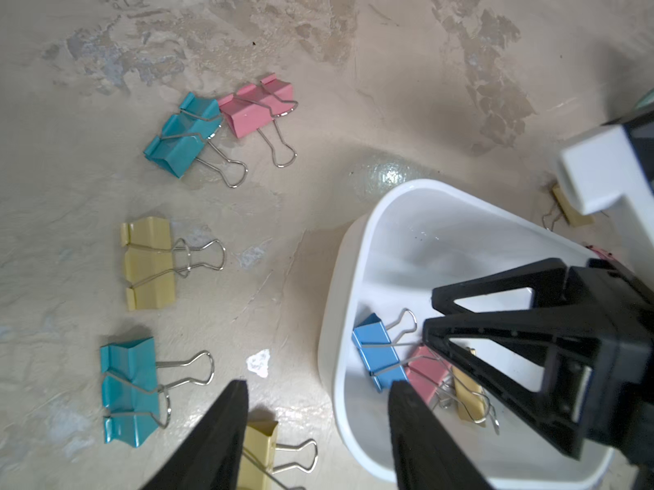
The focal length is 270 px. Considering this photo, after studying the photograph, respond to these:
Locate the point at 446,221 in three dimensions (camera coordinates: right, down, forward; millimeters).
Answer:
(93, -18, 216)

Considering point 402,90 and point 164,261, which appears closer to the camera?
point 164,261

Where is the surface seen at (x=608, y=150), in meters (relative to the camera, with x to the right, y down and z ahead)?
(0.119, -0.038, 0.117)

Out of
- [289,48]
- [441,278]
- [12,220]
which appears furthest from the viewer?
[441,278]

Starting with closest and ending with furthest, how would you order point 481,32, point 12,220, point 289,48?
point 12,220
point 289,48
point 481,32

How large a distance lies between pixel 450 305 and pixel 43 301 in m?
0.247

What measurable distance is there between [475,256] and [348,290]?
0.546 feet

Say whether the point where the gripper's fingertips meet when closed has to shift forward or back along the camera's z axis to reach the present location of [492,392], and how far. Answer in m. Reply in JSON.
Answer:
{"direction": "forward", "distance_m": 0.044}

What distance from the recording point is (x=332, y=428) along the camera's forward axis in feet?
0.658

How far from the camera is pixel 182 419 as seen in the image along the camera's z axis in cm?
16.9

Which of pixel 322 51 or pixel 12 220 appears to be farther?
pixel 322 51

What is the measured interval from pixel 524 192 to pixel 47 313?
0.401 meters

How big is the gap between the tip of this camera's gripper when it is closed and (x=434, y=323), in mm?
110

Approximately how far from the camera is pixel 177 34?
182mm

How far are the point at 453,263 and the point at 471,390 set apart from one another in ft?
0.323

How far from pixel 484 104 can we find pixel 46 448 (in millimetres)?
416

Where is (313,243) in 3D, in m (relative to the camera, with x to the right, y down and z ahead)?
(-0.011, -0.001, 0.207)

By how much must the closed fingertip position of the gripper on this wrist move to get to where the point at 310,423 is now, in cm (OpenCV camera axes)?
(-1.0, 6.9, 9.9)

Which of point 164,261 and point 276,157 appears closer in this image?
point 164,261

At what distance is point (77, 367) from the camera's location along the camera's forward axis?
0.153 m

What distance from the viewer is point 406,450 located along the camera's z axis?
0.266ft

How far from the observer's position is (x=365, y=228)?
15.6 cm

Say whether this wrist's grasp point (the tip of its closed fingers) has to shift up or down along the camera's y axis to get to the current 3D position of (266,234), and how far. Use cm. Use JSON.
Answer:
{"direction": "up", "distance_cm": 5.6}

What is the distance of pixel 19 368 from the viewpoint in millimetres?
144

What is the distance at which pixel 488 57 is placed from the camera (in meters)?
0.290

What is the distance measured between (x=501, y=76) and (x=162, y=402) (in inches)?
16.02

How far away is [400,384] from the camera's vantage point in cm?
9.2
